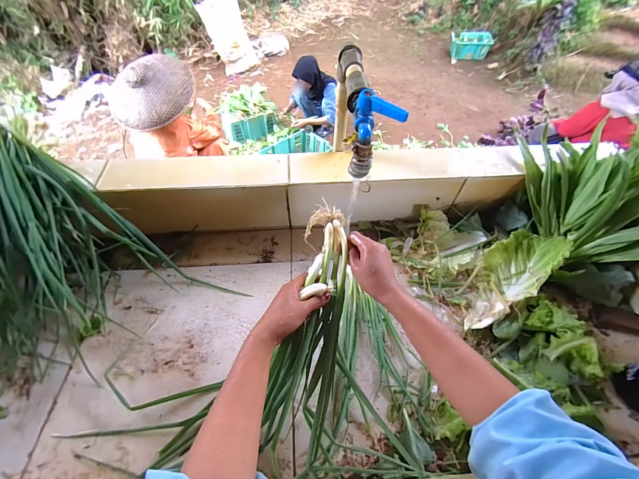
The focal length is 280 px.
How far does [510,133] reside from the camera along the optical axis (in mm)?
2098

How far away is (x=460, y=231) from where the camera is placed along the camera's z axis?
669 mm

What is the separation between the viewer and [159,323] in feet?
1.828

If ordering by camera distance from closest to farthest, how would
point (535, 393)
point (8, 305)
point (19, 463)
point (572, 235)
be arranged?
1. point (535, 393)
2. point (19, 463)
3. point (8, 305)
4. point (572, 235)

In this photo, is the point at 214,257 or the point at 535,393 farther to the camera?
the point at 214,257

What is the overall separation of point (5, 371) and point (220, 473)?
0.501 metres

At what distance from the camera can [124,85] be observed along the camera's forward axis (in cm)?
131.0

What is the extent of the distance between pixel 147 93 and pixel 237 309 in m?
1.274

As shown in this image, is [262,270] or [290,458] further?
[262,270]

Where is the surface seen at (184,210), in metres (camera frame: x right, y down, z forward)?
(-0.307, -0.066, 0.643)

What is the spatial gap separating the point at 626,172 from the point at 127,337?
970mm

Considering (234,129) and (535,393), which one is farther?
(234,129)

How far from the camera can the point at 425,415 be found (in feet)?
1.536

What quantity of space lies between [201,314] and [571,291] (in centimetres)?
77.2

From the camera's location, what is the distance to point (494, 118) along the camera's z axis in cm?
230.8

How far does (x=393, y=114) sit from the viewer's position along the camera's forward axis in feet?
1.102

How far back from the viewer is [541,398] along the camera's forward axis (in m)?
0.299

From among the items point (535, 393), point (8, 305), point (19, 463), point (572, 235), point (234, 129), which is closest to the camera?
point (535, 393)

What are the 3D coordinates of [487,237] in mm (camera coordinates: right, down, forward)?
(381, -4, 645)

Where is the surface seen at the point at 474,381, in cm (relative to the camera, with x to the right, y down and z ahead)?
(18.2, 16.6, 33.3)

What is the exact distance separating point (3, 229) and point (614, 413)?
3.496ft

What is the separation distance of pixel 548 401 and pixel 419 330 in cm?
14.3

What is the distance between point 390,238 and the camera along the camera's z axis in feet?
2.182
